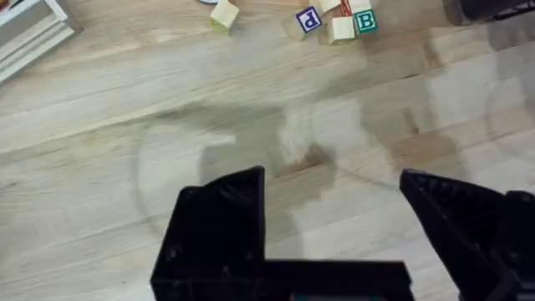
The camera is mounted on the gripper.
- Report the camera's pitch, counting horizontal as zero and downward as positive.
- about 83°
